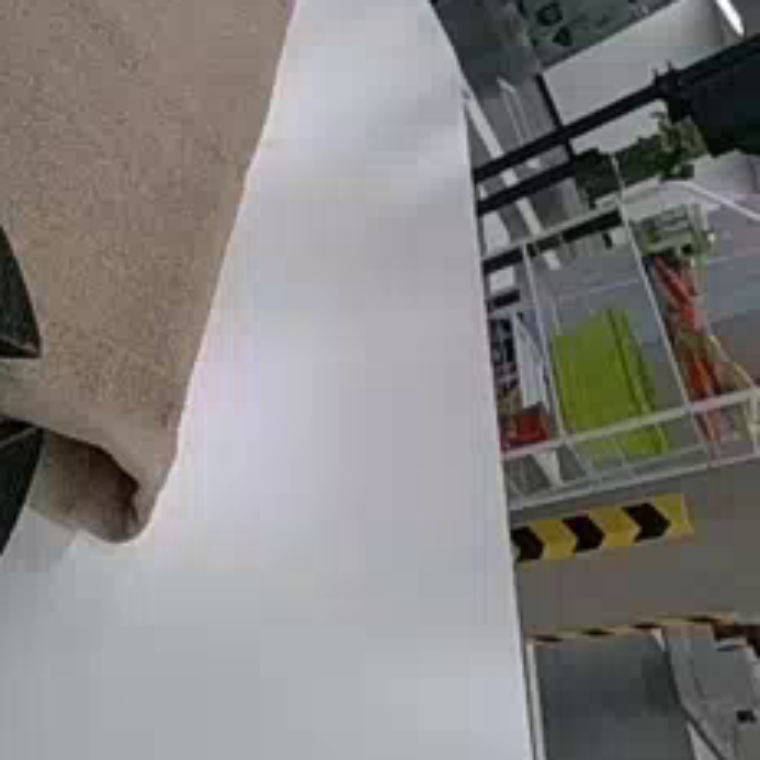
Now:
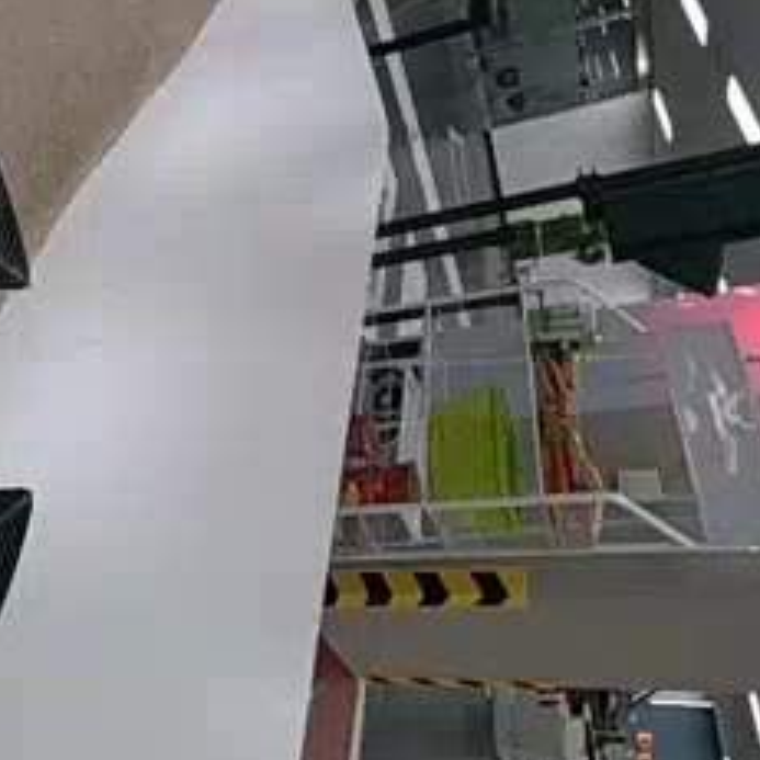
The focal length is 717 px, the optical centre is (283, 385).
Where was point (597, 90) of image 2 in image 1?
[647, 3]
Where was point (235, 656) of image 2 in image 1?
[441, 544]
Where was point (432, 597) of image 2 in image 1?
[587, 540]
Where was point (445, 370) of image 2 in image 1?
[554, 307]
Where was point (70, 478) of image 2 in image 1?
[269, 374]
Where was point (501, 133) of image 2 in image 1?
[553, 72]
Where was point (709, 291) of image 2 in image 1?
out of view
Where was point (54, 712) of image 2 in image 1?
[304, 579]
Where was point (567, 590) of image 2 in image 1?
[733, 507]
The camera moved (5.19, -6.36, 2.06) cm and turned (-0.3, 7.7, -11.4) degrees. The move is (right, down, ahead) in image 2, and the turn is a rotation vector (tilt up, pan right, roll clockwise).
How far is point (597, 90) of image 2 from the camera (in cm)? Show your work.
In image 1: (647, 3)
Lens distortion: small
With the camera's turn undone = (647, 3) rotated by (0.3, -7.7, 11.4) degrees = (597, 88)
Shift in y = 88 - 90 = -2 px, too small to triangulate
Estimated depth ≈ 1163.1 cm
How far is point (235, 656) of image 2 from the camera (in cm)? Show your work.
In image 1: (441, 544)
Lens distortion: small
With the camera's turn undone = (441, 544) rotated by (0.3, -7.7, 11.4) degrees = (310, 556)
Shift in y = 556 - 656 = -100 px
Pixels from centre = 556 - 385 = 171 px
Depth = (focal length · move down - pixels from centre · move ahead) / shift = (717 · (-6.36) - 171 · 2.06) / (-100) = (-4560.12 - 352.26) / (-100) = -4912.38 / (-100) = 49.1 cm
